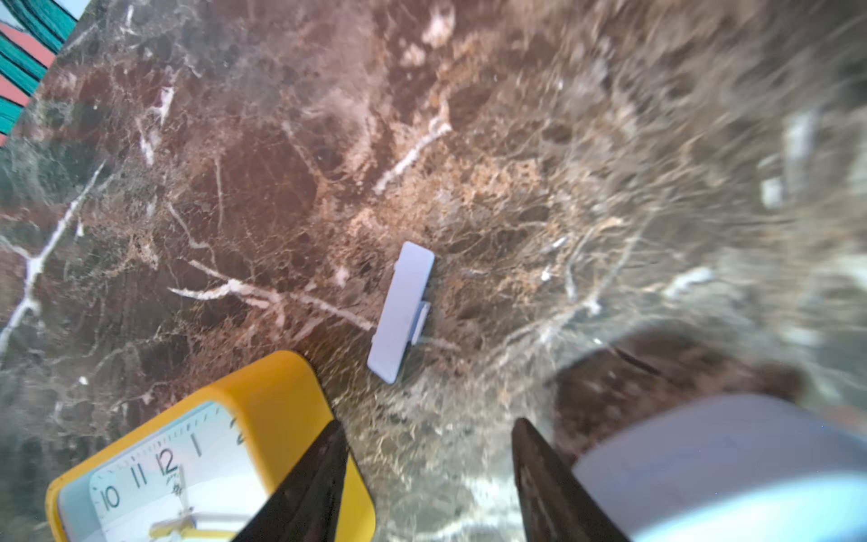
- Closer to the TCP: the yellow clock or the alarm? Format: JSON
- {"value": "alarm"}
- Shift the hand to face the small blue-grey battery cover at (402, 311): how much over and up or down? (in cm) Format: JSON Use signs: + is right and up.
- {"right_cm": -1.1, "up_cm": 0.8}
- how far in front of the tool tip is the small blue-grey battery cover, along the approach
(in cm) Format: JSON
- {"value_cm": 5.1}
